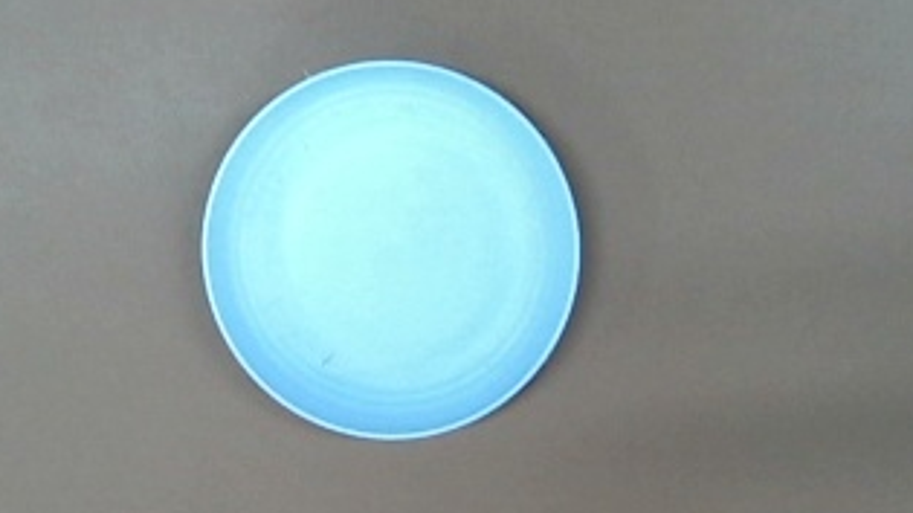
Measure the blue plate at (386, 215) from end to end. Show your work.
Physical span ~ 19.9 cm
Opposite edges: (391, 62), (391, 439)
Span in the image = 439 - 62 = 377 px
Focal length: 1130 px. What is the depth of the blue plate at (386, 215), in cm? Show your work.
Depth = focal length * physical span / span in the image = 1130 * 19.9 / 377 = 59.6 cm
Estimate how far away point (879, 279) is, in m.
0.598
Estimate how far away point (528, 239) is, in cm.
59.7
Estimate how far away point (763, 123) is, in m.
0.588
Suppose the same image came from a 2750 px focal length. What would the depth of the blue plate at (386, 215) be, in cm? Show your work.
Depth = focal length * physical span / span in the image = 2750 * 19.9 / 377 = 145.2 cm
